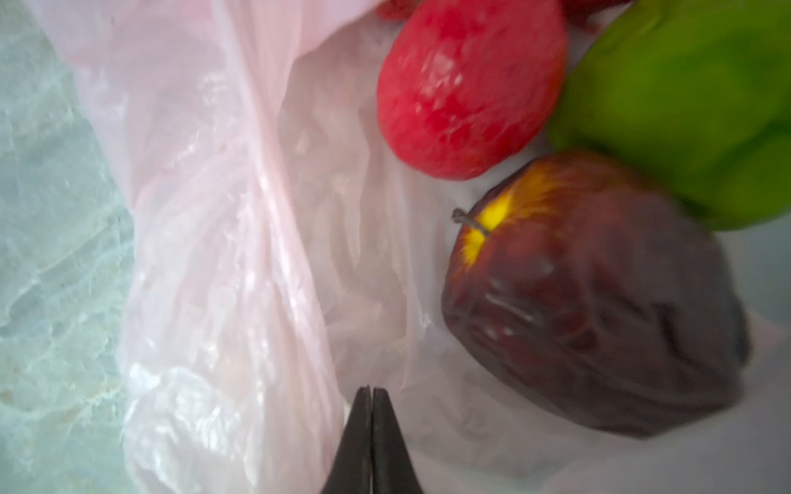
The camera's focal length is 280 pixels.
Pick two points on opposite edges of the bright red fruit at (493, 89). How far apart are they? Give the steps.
True span ≈ 5.5 cm
Endpoints: (377, 89), (560, 89)
Apparent span = 560 - 377 = 183 px
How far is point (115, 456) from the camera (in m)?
0.142
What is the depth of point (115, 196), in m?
0.139
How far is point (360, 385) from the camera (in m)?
0.130
